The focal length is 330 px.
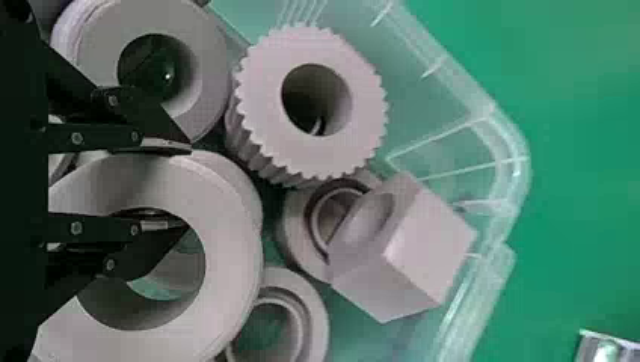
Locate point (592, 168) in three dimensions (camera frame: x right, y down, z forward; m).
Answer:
(0.392, -0.023, 0.465)

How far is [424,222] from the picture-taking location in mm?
190

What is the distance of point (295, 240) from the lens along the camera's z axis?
249 mm

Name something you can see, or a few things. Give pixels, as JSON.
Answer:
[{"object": "ring", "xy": [233, 252]}]

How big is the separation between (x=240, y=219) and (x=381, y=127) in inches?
4.99

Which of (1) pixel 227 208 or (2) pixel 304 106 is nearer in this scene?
(1) pixel 227 208

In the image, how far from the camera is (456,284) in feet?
0.653

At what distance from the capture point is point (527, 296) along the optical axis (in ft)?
1.297

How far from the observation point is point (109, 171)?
0.137 m

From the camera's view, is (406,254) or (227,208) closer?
(227,208)

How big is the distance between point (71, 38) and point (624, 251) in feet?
2.179

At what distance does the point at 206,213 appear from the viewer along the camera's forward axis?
144mm

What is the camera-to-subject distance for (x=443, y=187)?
28.4cm

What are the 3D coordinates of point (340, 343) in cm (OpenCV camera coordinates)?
(1.5, 12.2, 24.9)

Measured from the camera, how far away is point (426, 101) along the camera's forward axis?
241mm

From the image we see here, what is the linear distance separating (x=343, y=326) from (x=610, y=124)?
20.66 inches

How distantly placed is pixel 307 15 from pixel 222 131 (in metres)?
0.109

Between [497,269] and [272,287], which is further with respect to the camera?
[272,287]
